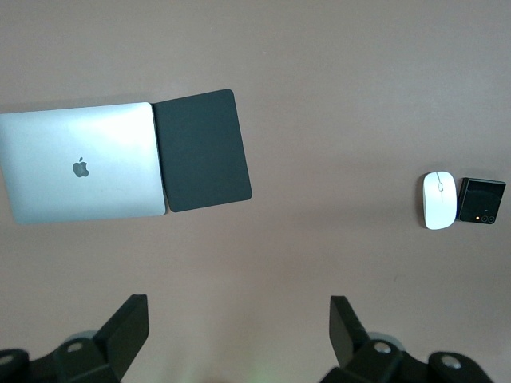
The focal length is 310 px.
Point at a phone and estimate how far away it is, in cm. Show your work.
Location: (481, 200)
Edge pixels: (478, 222), (483, 180)
Span in the image = sqrt((483 - 478)^2 + (222 - 180)^2) = 42 px
Real span ≈ 8.3 cm
Distance = focal length * real span / span in the image = 310 * 8.3 / 42 = 61.3 cm
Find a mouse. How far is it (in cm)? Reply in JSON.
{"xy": [439, 199], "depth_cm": 57.2}
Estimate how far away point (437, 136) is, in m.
0.571
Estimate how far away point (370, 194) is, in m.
0.594
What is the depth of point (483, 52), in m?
0.542
